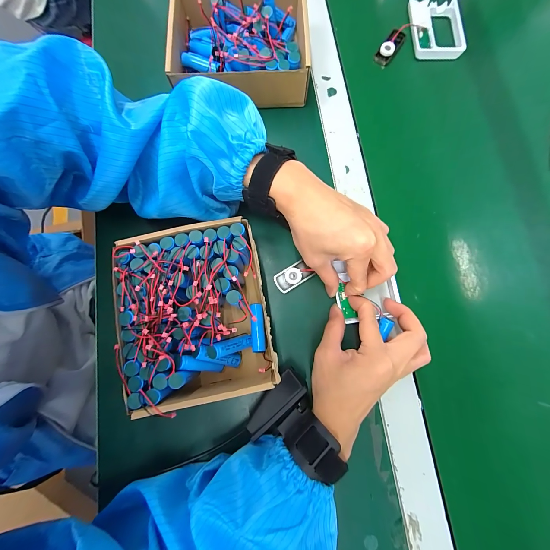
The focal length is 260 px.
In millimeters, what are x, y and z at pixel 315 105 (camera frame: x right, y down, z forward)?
(54, -224, 340)

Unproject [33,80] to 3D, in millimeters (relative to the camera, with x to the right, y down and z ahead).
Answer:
(-177, -143, 188)

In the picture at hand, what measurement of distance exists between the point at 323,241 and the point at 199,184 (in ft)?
0.422

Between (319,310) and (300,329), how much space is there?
31 mm

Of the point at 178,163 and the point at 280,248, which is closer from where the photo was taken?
the point at 178,163

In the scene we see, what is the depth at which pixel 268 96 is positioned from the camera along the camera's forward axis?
1.065 feet

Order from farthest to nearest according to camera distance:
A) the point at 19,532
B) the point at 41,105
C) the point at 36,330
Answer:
1. the point at 36,330
2. the point at 19,532
3. the point at 41,105

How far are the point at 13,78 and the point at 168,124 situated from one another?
4.01 inches

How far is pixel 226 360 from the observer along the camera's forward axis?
259 millimetres

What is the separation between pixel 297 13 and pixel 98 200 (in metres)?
0.348

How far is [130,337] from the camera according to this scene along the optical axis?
23.7 cm

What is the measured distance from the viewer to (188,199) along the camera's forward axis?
25.6 cm

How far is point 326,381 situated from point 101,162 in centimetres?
28.7

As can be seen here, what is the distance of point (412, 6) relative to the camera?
0.374m

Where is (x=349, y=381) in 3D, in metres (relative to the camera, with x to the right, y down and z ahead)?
(0.064, 0.092, 0.221)

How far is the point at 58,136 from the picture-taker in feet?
0.673

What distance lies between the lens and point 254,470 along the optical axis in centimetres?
20.6

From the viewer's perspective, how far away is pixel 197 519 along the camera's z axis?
0.621 feet

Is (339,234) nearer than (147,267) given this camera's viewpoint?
Yes

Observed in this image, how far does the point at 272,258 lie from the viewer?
0.991 ft

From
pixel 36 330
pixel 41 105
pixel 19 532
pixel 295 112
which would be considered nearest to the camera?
pixel 41 105

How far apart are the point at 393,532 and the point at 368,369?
0.592 feet

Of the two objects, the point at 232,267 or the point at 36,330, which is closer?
the point at 232,267
